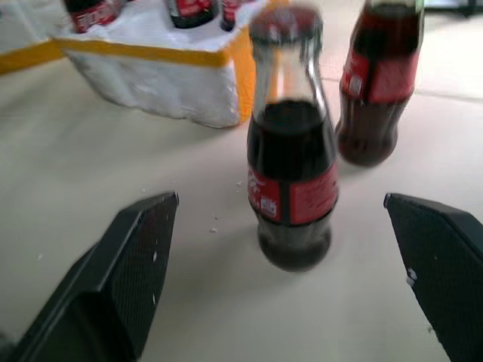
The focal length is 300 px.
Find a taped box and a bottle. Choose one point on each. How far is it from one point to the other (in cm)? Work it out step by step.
Taped box: at (158, 68), depth ≈ 29.4 cm
Bottle: at (292, 167), depth ≈ 14.7 cm
Gap across the image ≈ 14.9 cm
Depth gap = 29.4 - 14.7 = 14.7 cm
Straight-line distance = √(gap across the image² + depth gap²) = √(14.9² + 14.7²) = 20.9 cm
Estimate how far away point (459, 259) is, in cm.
6.6
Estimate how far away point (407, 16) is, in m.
0.187
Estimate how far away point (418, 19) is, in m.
0.191
